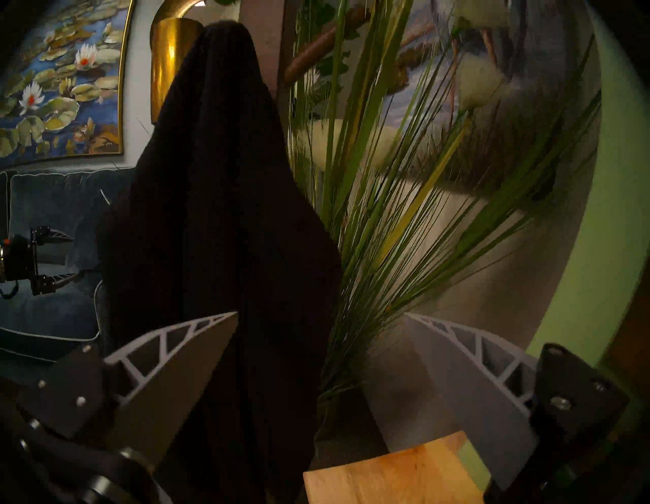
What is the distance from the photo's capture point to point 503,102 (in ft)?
1.364

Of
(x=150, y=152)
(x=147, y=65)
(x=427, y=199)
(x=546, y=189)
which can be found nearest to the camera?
(x=150, y=152)

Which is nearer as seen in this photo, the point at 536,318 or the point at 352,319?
the point at 536,318

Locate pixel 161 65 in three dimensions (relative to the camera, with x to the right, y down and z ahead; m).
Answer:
(-0.616, -0.715, 0.798)

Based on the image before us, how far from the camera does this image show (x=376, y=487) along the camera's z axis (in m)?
0.185

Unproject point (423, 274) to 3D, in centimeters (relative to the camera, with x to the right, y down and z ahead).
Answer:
(23.1, 5.5, 54.3)

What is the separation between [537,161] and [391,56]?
0.993 feet

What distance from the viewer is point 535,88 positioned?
0.342 metres

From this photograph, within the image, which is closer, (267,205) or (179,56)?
(267,205)

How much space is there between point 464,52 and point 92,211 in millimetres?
1519

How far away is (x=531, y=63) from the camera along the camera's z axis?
0.334m

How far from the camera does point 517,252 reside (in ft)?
1.492

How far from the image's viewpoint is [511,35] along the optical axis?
1.161 feet

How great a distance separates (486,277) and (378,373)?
2.273ft

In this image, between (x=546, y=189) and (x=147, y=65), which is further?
(x=147, y=65)

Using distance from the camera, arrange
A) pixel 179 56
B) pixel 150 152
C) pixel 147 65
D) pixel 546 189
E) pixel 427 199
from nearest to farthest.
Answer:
pixel 150 152
pixel 546 189
pixel 427 199
pixel 179 56
pixel 147 65

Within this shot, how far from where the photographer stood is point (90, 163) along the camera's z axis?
1.269 meters

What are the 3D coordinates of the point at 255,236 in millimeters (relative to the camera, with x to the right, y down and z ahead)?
(-58, -12, 219)

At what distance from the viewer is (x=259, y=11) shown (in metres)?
0.243

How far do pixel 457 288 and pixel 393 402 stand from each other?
57.2 centimetres

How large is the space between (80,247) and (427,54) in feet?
4.748

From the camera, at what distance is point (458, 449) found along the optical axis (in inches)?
8.46

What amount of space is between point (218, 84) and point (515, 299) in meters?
0.601
